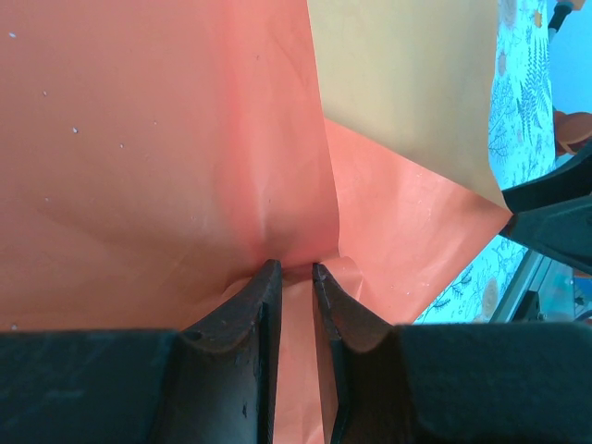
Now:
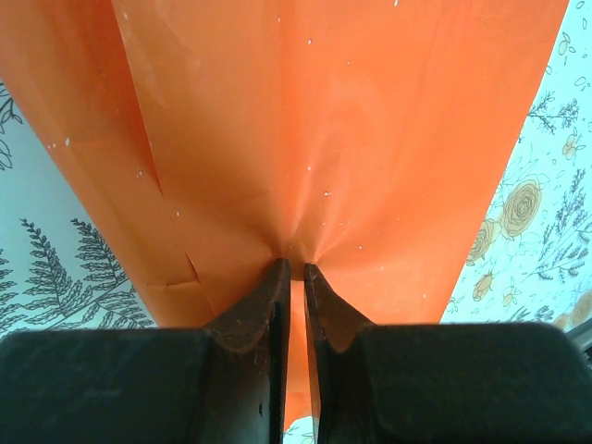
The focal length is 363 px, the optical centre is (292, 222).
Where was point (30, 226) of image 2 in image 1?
out of view
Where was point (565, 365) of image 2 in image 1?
on the gripper
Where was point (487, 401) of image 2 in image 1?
on the gripper
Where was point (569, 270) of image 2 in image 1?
[461, 282]
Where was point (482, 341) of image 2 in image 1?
on the gripper
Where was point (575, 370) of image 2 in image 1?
on the gripper
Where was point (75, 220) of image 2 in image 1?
out of view
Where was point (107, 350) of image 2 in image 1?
on the gripper
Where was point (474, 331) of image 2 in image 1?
on the gripper
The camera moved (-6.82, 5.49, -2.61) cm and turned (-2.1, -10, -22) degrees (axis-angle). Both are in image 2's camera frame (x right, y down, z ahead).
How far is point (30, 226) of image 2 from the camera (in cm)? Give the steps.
Same point in image 1: out of view, so can't triangulate
Depth by eye: about 10.8 cm
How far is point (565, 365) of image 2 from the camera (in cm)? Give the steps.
Same point in image 1: it moves with the camera, so can't triangulate
Depth by eye: about 3.1 cm
